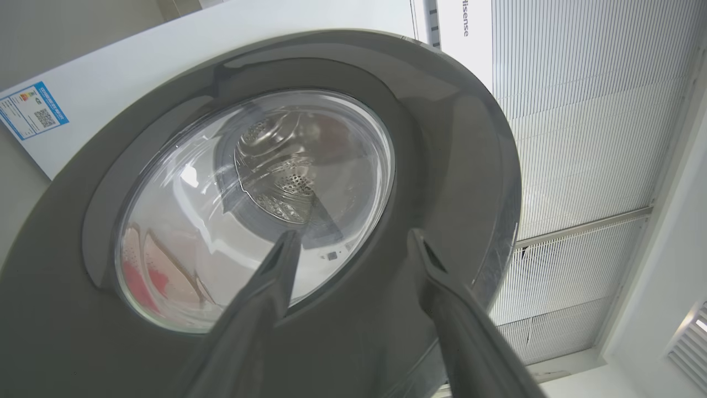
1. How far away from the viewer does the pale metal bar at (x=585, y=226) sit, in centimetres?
177.6 centimetres
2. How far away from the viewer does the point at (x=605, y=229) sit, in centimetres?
180.4 centimetres
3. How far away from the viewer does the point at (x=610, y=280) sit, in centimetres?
202.5 centimetres
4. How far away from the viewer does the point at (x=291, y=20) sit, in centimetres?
39.1 centimetres
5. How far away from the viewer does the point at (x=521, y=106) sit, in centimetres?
131.5 centimetres
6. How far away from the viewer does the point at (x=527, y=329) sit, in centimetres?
221.0 centimetres
